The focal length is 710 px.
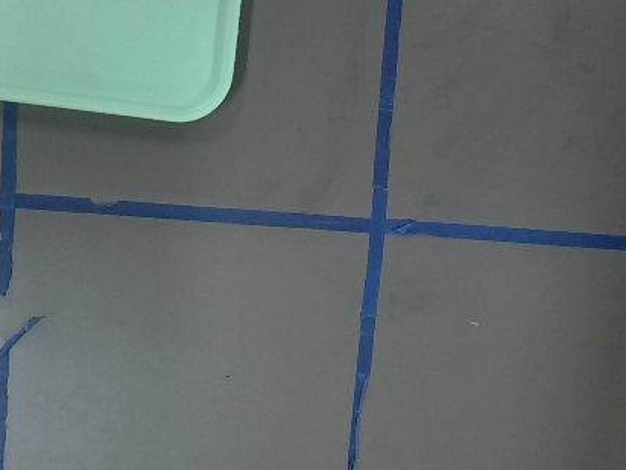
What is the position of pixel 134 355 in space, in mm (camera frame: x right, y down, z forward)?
(-120, 81, 470)

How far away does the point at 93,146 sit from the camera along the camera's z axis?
459 mm

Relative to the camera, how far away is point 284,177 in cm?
46.7

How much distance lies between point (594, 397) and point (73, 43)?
16.61 inches

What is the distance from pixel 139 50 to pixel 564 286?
0.323 meters

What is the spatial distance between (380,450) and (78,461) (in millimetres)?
207

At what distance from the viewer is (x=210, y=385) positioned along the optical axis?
474 millimetres

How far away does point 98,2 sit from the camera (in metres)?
0.450

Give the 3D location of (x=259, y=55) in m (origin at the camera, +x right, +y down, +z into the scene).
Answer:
(-0.035, -0.116, 0.460)

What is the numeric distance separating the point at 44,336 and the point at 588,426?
378mm

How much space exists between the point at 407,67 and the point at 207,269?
0.187 meters

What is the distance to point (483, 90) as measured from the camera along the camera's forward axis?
1.542ft

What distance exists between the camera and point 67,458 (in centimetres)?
47.2

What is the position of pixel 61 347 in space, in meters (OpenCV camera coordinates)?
(-0.168, 0.075, 0.467)

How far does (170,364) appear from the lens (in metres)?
0.472

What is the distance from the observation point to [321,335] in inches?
18.74

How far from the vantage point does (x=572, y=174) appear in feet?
1.566

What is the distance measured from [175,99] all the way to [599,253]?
11.86 inches

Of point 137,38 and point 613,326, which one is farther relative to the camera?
point 613,326

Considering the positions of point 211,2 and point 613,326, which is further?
point 613,326
